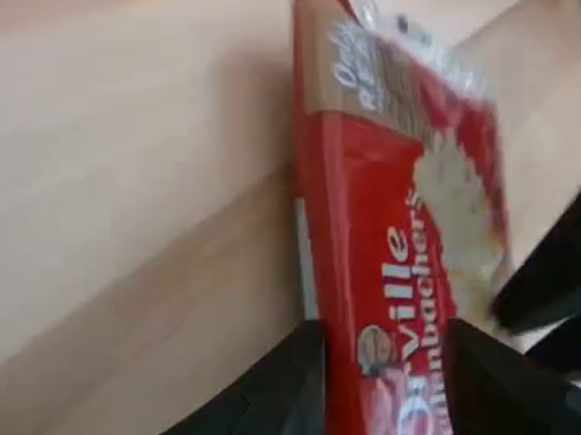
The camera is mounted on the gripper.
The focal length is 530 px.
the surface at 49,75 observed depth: 9 cm
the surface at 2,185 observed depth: 8 cm
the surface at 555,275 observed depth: 14 cm
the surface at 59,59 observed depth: 9 cm
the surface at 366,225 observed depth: 11 cm
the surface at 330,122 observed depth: 11 cm
